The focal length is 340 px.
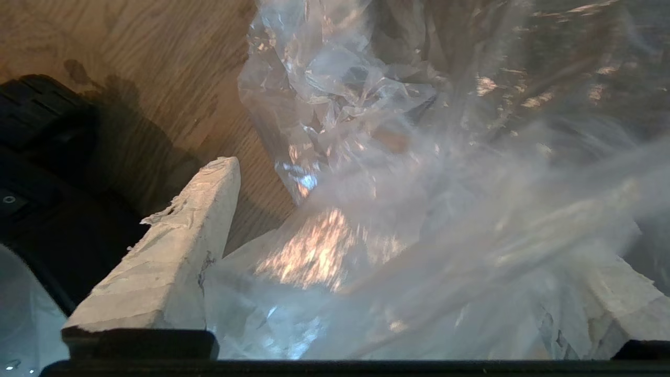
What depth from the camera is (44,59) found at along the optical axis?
16.17 inches

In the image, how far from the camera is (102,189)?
18.74 inches

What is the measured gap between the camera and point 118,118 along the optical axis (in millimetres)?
442

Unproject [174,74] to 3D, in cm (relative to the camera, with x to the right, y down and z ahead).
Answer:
(-20.5, -14.5, 42.2)

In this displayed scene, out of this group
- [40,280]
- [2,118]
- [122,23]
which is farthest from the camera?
[122,23]

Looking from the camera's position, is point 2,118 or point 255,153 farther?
point 255,153

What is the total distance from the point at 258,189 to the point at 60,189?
0.786ft

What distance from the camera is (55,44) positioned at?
1.327 feet

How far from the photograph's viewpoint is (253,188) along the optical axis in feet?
1.595

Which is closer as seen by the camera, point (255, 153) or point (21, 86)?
point (21, 86)

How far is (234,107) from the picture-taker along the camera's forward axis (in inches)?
17.38

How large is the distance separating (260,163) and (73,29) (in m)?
0.271

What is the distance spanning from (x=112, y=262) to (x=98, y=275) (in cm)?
2.2

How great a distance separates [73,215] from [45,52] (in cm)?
27.0

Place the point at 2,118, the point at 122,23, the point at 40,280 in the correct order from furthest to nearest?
the point at 122,23
the point at 2,118
the point at 40,280

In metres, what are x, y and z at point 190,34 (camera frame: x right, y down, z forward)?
(-0.178, -0.187, 0.406)

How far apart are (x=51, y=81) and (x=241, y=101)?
0.202m

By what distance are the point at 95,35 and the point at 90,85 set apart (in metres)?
0.062

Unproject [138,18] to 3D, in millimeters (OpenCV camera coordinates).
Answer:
(-236, -203, 396)

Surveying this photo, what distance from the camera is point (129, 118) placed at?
17.40 inches

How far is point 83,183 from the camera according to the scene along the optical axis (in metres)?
0.472

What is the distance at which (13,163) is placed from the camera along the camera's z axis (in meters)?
0.264

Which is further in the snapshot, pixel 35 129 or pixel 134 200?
pixel 134 200
